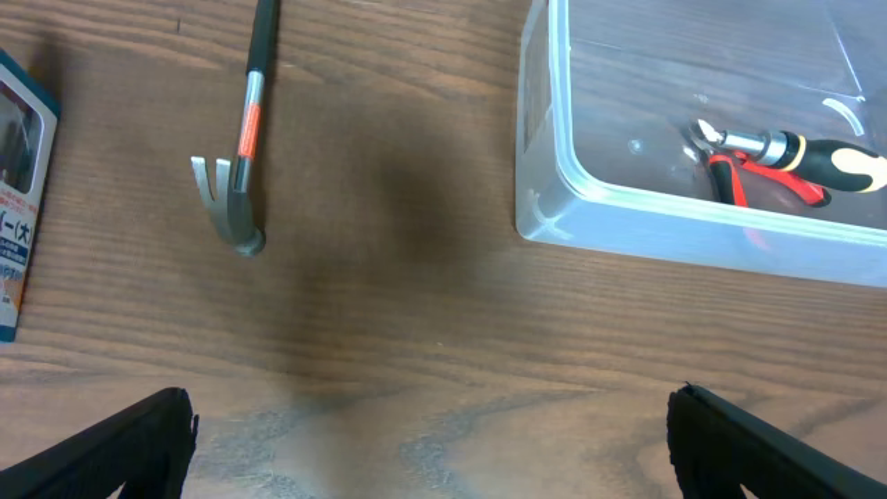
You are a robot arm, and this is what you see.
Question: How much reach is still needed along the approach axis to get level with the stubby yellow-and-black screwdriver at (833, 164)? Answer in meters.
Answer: 0.213 meters

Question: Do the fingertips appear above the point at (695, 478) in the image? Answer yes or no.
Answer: Yes

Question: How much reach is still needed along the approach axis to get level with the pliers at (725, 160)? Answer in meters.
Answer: 0.221 meters

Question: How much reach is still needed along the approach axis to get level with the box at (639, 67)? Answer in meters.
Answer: 0.290 meters

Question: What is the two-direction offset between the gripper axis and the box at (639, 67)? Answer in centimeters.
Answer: Right: 14.4 centimeters, up: 4.8 centimeters

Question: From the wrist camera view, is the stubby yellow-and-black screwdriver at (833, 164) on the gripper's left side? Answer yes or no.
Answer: No

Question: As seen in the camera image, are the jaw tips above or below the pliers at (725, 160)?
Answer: Below

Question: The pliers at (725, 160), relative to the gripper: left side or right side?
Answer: Right

